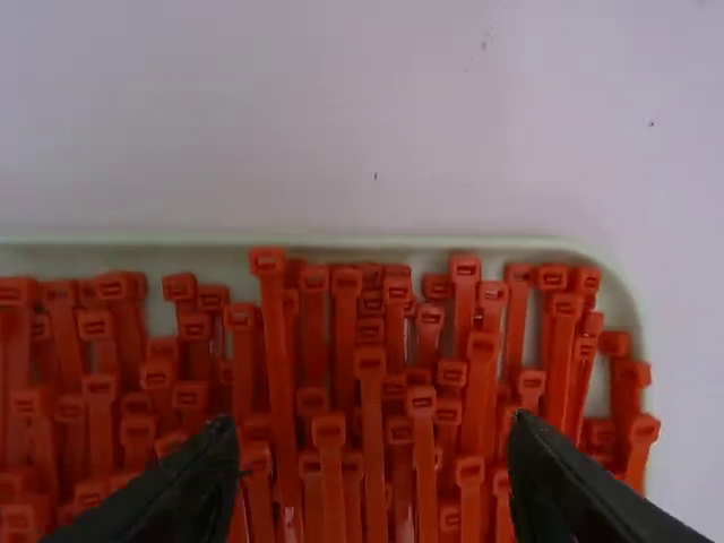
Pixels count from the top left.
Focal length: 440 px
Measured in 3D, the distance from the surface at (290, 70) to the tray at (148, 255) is 0.08 m.
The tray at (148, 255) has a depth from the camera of 0.14 m.
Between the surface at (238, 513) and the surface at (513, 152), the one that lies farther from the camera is the surface at (513, 152).
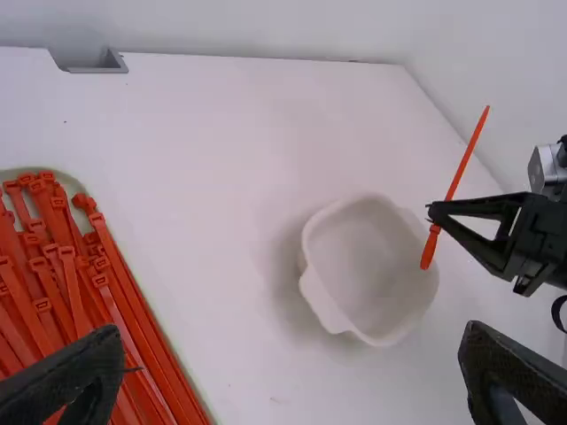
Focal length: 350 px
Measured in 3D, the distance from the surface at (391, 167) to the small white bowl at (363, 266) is 0.24 m.
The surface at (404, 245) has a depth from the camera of 0.44 m.
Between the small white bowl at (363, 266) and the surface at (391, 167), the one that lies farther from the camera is the surface at (391, 167).
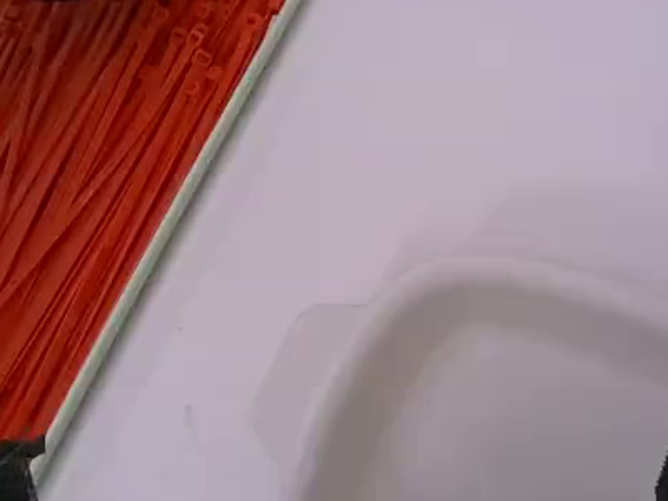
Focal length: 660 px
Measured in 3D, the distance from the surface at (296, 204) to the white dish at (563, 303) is 0.13 m.
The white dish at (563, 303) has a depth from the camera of 0.23 m.
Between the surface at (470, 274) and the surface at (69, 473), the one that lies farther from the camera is the surface at (69, 473).
